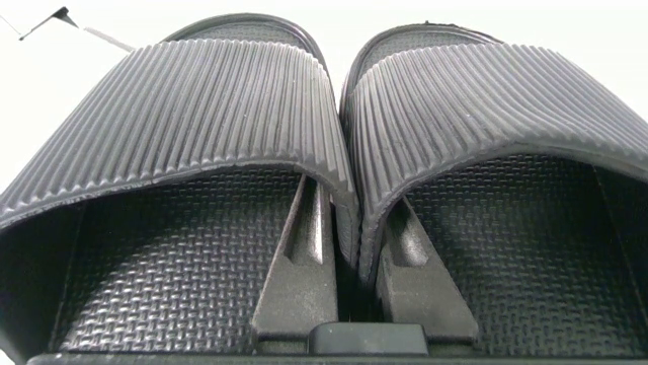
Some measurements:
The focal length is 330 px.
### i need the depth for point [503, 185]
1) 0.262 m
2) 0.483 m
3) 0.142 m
3

